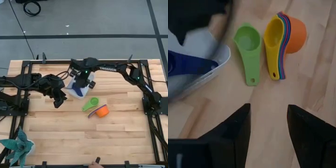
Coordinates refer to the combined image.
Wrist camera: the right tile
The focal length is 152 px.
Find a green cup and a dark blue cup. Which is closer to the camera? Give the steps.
Green cup: pixel (247, 44), depth ≈ 34.0 cm
Dark blue cup: pixel (168, 63), depth ≈ 26.4 cm
Depths: 26.4 < 34.0
Answer: dark blue cup
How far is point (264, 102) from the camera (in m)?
0.33
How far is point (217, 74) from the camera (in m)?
0.31
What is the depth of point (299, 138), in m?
0.09
